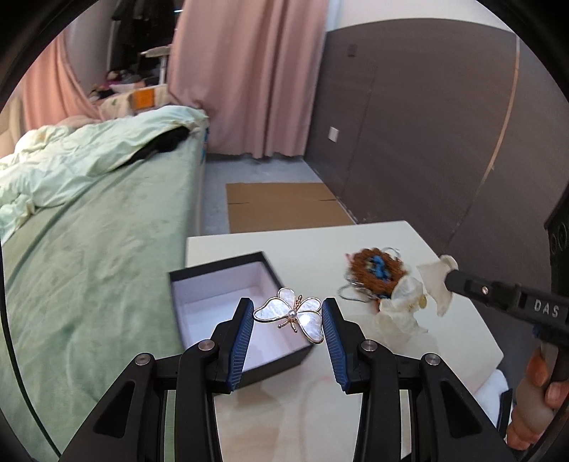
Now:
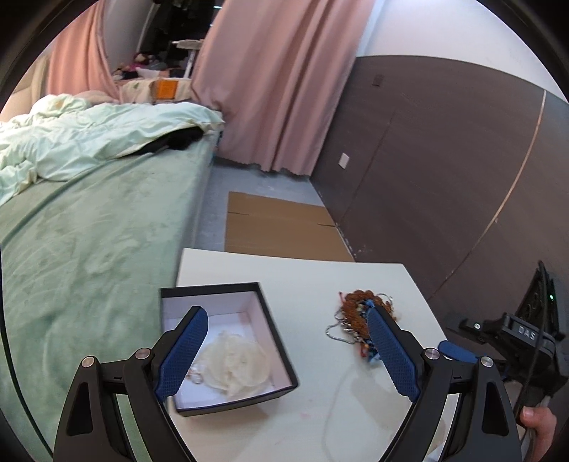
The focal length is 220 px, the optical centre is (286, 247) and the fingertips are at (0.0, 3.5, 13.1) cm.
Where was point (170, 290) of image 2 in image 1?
[178, 273]
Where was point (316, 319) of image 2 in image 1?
[326, 282]
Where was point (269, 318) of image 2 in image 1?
[279, 286]
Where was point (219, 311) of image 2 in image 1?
[230, 288]
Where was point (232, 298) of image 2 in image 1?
[239, 273]
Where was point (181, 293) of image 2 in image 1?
[188, 274]
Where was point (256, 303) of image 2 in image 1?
[265, 273]
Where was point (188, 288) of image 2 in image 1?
[194, 268]
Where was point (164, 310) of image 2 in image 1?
[175, 295]
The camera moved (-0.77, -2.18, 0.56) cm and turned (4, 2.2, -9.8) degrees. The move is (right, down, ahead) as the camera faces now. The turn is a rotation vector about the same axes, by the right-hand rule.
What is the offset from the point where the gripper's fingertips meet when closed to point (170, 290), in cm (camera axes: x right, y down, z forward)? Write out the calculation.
In image 1: (178, 273)
Lens distortion: too large to triangulate
Depth ≈ 18.5 cm
Right of the camera ≈ -11.0 cm
Down from the camera ≈ 4.1 cm
From the fingertips = (right, down, depth) - fingertips = (-11.0, 4.1, 18.5) - (0.0, 3.5, 13.1) = (-11.0, 0.6, 5.4) cm
Between the fingers? no
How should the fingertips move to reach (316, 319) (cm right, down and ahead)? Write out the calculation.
In image 1: (326, 282)
Lens distortion: too large to triangulate
Depth ≈ 28.4 cm
Right of the camera ≈ 4.0 cm
Down from the camera ≈ 9.7 cm
From the fingertips = (right, down, depth) - fingertips = (4.0, 9.7, 28.4) - (0.0, 3.5, 13.1) = (4.0, 6.2, 15.3) cm
Between the fingers? no
